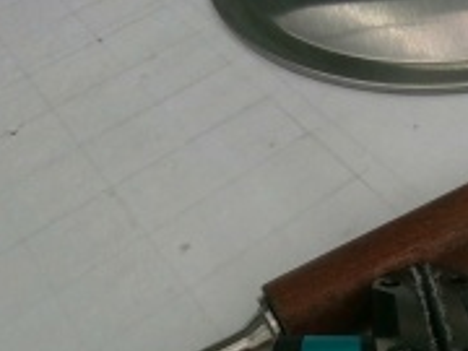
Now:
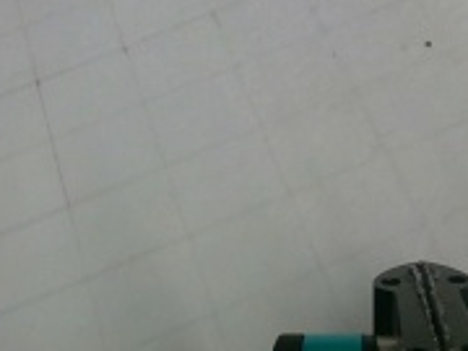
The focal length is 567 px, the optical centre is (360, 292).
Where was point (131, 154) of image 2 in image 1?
out of view
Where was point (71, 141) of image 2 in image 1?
out of view
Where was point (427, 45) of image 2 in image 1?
out of view
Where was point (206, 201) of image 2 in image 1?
out of view
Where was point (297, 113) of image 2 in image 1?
out of view
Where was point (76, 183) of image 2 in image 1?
out of view
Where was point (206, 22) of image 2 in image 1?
out of view
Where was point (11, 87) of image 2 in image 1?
out of view
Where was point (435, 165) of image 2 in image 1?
out of view
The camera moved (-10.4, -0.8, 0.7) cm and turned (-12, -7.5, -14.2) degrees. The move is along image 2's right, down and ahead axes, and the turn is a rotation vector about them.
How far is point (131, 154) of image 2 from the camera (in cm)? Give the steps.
Same point in image 1: out of view, so can't triangulate
Estimated depth ~ 13.4 cm
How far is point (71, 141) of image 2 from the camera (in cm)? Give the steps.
Same point in image 1: out of view, so can't triangulate
Estimated depth ~ 13.7 cm
